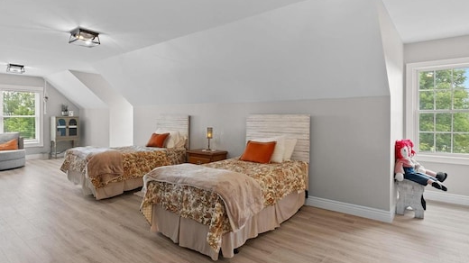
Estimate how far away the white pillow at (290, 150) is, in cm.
402.3
